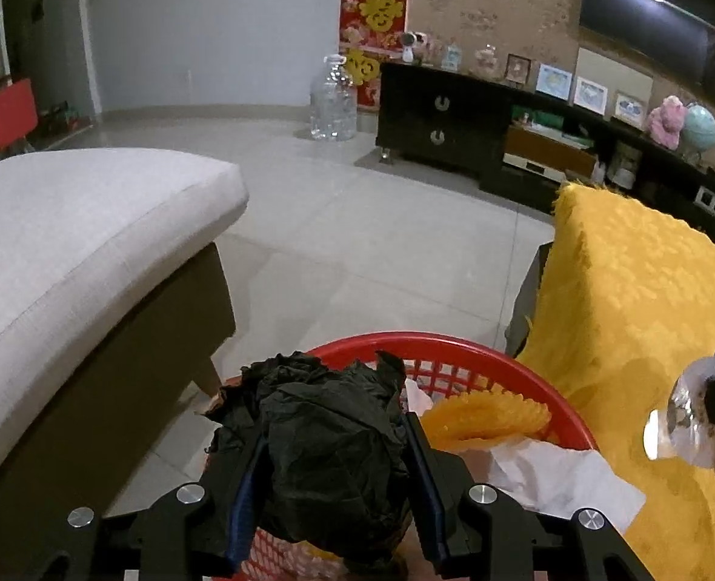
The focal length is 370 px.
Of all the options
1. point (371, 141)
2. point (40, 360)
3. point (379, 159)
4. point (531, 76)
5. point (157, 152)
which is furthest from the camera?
point (371, 141)

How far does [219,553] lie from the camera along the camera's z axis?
0.174 feet

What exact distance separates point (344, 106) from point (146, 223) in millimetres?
1555

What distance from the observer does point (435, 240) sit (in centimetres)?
106.1

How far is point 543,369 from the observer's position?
1.119 ft

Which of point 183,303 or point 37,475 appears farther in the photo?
point 183,303

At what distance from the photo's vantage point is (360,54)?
159.4 centimetres

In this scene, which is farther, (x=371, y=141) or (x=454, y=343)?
(x=371, y=141)

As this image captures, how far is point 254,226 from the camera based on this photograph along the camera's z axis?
108.0 cm

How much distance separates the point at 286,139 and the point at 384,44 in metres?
0.68

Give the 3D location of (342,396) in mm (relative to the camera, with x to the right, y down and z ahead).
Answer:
(-4, 26, 91)

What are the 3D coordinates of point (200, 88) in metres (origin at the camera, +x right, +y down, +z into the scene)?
(-1.010, -1.391, 2.093)

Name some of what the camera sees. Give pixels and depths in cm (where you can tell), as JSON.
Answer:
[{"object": "crumpled bag", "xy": [335, 451], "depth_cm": 7.8}, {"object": "sofa cushion", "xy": [31, 269], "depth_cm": 23.5}, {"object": "round plastic mesh basket", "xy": [463, 354]}]

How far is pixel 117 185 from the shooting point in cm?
34.4

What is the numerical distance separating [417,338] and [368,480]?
15.9cm

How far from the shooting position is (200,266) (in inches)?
17.23

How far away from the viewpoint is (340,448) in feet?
0.26

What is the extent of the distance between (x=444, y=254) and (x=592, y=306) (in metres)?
0.74
